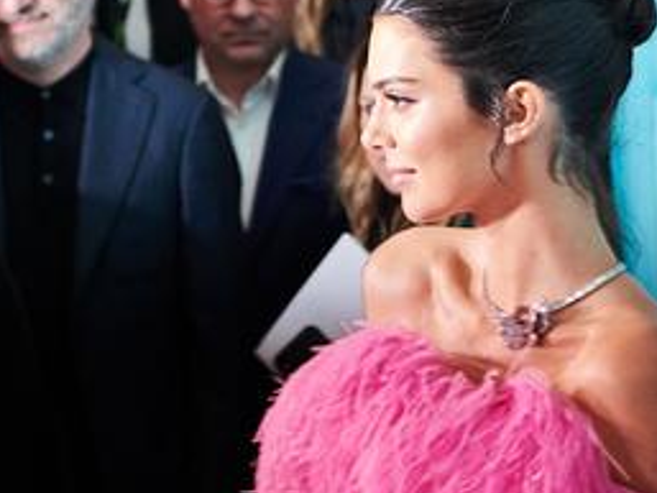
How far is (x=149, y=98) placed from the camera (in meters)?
4.52

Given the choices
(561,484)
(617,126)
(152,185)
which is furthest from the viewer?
(152,185)

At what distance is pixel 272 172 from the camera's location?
461 centimetres

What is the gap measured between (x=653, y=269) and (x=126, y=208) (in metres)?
1.38

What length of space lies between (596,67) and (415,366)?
0.35 metres

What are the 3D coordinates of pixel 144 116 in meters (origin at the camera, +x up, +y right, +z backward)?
(0.25, -0.36, -4.50)

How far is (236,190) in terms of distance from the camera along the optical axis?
456cm

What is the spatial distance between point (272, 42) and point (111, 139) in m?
0.42

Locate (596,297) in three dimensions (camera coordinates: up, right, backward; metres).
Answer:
(-0.05, 0.26, -2.29)

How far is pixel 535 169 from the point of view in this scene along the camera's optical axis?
233cm

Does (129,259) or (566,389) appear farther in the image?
(129,259)

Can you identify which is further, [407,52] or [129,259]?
[129,259]

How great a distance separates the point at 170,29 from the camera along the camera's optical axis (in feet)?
15.4

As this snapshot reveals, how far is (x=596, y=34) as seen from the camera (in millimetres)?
2309

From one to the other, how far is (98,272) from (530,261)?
7.41ft

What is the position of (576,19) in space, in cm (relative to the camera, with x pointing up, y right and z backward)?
(23, 25, -229)

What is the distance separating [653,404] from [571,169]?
0.28 m

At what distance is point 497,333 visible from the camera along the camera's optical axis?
234cm

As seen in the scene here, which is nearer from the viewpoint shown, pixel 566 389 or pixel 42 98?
pixel 566 389

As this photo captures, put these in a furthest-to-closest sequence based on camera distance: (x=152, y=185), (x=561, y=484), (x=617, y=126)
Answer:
(x=152, y=185) > (x=617, y=126) > (x=561, y=484)

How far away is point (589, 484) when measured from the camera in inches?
84.9

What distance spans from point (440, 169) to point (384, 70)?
119 mm

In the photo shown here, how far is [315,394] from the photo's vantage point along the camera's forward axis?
7.66 feet
